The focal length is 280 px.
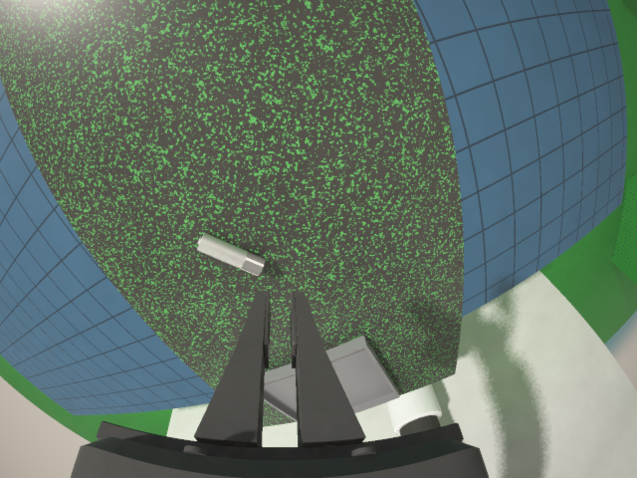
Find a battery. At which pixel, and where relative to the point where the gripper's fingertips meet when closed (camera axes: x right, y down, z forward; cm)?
(231, 254), offset (-4.8, -1.4, 8.8)

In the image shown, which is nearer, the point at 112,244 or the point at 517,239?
the point at 112,244

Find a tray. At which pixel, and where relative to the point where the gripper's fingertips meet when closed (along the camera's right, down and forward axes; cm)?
(349, 372), offset (5.4, 13.1, 19.6)

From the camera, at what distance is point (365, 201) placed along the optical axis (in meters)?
0.199

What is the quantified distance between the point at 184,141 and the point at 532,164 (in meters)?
0.288

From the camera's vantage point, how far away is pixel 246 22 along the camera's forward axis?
0.424 feet

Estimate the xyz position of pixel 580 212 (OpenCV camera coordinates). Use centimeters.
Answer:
(32.4, -3.1, 23.7)

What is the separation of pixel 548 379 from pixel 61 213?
0.778m

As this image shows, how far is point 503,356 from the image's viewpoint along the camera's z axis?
476 millimetres

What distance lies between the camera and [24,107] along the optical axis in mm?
115

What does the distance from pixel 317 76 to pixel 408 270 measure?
171 mm

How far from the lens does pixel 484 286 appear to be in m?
0.264

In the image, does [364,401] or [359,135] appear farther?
[364,401]

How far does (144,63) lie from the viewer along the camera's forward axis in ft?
0.425

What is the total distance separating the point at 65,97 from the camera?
0.407ft

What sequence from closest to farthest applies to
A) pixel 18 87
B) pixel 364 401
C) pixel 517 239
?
pixel 18 87 → pixel 517 239 → pixel 364 401

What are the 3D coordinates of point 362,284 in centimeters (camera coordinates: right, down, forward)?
(3.8, 3.9, 23.8)

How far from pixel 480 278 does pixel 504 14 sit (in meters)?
0.243

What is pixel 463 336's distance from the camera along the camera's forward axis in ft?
1.855
